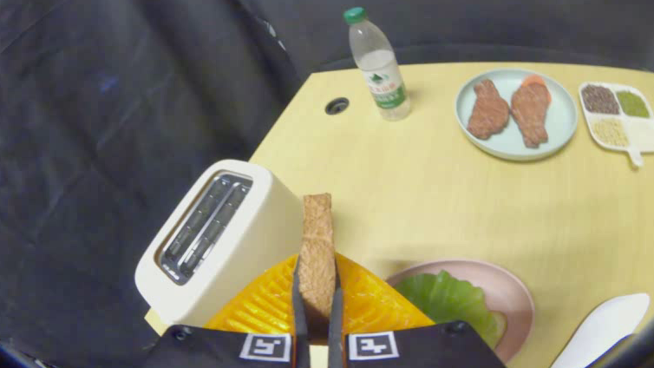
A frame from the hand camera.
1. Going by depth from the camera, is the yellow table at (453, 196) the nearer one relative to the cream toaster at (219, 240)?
no
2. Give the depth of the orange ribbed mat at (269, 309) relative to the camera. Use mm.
93 mm
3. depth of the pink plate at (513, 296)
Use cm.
22.8 cm
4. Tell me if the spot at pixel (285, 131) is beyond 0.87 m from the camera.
no
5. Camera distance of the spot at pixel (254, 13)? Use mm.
612 mm
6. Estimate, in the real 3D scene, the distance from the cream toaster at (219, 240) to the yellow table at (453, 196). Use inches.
11.4 in
